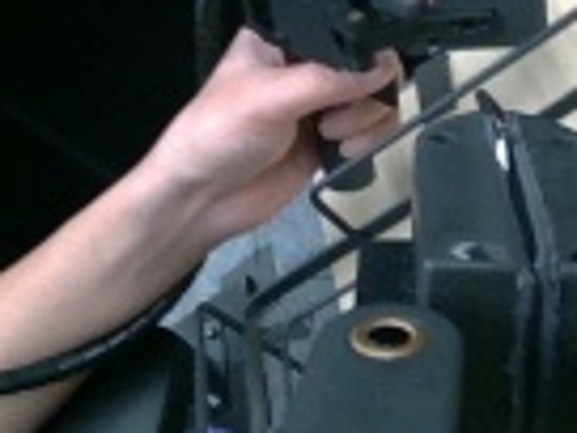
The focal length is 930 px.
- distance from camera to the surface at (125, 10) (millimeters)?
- It's roughly 1165 mm from the lens.
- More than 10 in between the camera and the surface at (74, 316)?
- Yes
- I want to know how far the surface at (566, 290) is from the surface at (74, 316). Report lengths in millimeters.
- Best guess: 384 mm.
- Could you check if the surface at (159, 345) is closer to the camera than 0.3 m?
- No
